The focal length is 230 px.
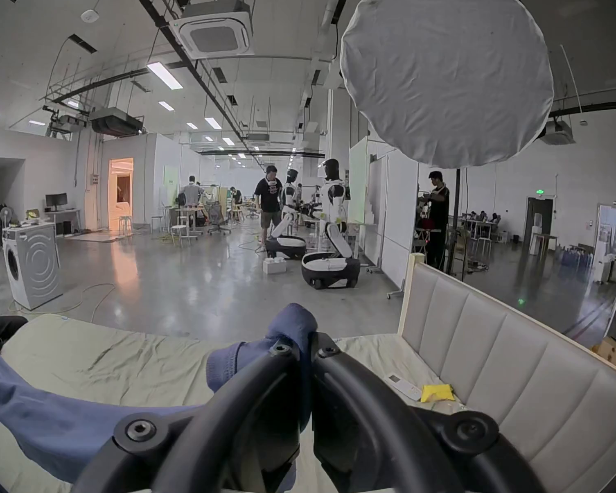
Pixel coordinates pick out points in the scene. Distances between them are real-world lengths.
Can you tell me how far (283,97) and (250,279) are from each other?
19.698ft

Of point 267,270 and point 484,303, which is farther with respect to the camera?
point 267,270

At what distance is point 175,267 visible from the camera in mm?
3312

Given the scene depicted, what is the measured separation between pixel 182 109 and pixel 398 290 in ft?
24.77

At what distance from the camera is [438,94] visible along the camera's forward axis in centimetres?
64.2

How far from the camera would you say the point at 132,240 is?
4.80 metres

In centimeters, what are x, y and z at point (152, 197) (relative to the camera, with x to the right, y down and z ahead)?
(-446.4, -136.5, 562.3)

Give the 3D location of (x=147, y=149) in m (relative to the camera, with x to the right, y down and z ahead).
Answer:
(-4.721, -2.797, 5.341)

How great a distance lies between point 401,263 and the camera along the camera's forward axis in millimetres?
2683

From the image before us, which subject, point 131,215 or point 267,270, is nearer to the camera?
point 267,270

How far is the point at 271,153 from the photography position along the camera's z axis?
6489 mm

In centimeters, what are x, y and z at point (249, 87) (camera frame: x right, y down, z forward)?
(-175.2, -469.5, 568.3)

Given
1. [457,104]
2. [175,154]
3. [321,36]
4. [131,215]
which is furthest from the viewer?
[175,154]

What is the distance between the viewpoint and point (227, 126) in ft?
21.28

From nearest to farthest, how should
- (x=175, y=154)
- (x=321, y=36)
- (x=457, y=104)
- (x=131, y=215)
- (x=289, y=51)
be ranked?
(x=457, y=104) → (x=321, y=36) → (x=289, y=51) → (x=131, y=215) → (x=175, y=154)

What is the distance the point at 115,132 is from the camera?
180.98 inches

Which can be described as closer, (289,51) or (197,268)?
(197,268)

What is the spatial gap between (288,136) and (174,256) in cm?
513.1

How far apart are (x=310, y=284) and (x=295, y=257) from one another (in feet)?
3.67

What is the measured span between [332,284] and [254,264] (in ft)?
4.81

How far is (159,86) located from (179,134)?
1775 millimetres

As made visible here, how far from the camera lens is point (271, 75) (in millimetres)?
5360

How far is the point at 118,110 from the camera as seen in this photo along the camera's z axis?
13.313ft
